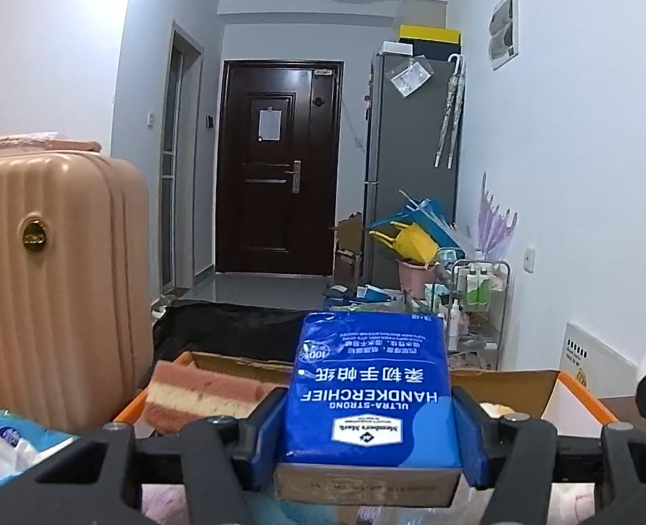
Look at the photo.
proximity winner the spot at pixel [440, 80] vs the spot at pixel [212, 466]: The spot at pixel [212, 466]
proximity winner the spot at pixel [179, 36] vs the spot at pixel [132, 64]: The spot at pixel [132, 64]
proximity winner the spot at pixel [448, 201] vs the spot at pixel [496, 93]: The spot at pixel [496, 93]
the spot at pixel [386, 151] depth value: 2.81 metres
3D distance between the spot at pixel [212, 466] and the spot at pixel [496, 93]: 2.34 metres
